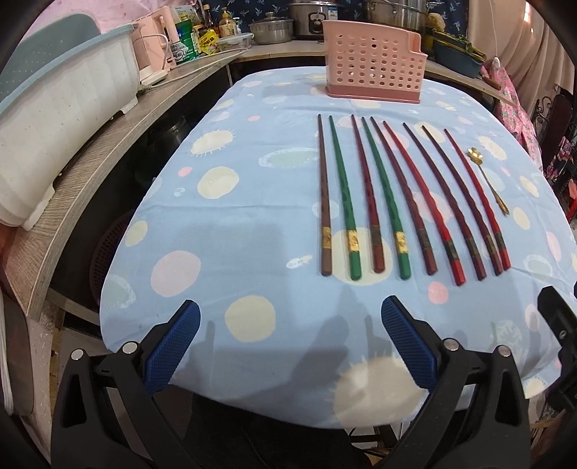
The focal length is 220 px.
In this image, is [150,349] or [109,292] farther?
[109,292]

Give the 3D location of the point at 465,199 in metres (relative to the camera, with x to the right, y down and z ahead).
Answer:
(0.193, -0.038, 0.184)

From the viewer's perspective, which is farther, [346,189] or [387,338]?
[346,189]

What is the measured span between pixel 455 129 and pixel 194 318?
0.425m

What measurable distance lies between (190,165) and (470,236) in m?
0.322

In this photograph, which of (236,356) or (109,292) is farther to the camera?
(109,292)

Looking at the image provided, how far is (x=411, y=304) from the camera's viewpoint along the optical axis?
137mm

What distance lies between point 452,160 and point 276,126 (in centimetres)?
24.6

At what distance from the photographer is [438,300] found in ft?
0.441

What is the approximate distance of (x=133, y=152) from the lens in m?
0.524

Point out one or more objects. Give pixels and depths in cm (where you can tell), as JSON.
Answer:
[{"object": "blue spotted tablecloth", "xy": [252, 202], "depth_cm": 20.5}, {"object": "wooden counter", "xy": [90, 159]}, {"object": "pink perforated holder", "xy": [373, 70], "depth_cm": 28.0}, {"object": "white dish rack", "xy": [61, 119]}]

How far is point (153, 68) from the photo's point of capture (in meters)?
0.425

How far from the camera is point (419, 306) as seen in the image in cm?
13.5

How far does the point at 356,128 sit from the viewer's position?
0.262 m

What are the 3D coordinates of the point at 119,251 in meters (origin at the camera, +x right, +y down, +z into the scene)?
(-0.186, 0.019, 0.190)

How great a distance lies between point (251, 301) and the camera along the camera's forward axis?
0.151 metres

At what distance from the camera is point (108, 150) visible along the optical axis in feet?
0.676

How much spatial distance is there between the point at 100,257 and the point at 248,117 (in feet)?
1.714
